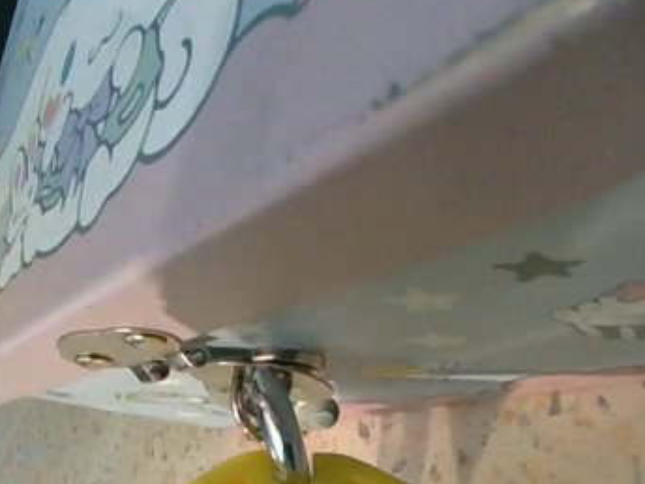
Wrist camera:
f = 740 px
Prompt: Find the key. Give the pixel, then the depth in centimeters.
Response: no key in view

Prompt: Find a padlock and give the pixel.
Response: 282,411

